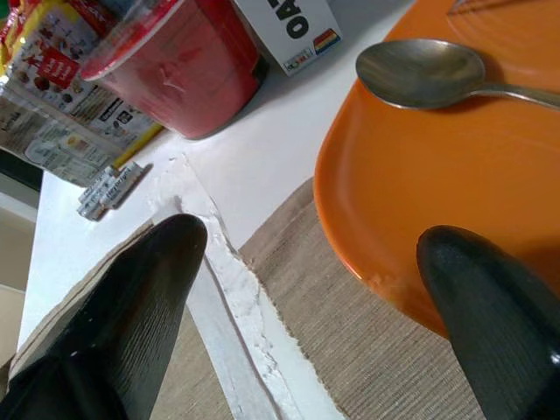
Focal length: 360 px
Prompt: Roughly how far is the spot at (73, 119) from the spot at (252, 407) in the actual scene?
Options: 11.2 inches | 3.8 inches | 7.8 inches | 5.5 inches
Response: 11.2 inches

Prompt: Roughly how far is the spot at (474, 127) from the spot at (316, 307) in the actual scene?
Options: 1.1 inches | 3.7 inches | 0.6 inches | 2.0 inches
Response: 3.7 inches

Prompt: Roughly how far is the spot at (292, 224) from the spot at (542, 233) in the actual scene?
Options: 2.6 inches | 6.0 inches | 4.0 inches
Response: 4.0 inches

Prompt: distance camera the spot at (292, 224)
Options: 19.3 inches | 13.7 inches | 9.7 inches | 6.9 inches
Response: 6.9 inches

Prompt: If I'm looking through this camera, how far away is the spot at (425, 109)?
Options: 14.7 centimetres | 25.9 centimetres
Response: 14.7 centimetres

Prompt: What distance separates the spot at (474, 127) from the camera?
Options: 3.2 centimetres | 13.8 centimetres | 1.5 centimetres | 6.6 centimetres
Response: 13.8 centimetres

